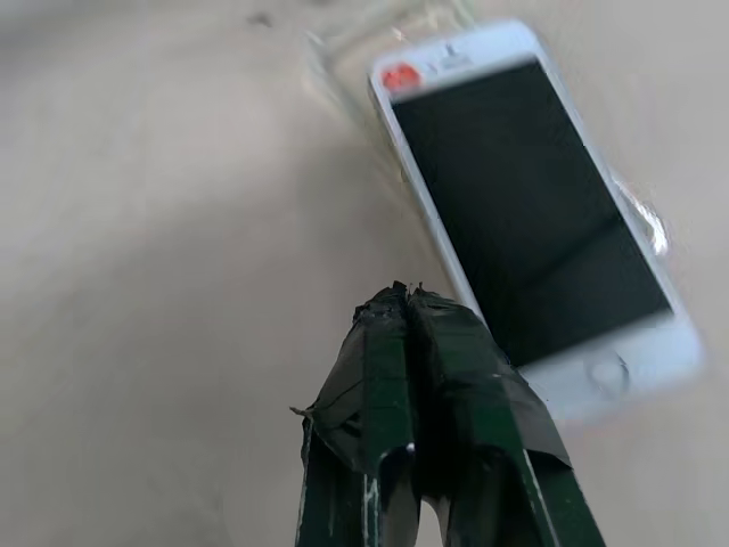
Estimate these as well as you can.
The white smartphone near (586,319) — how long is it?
around 11.7 cm

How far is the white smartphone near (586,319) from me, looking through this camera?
I'd say 11.7 cm.

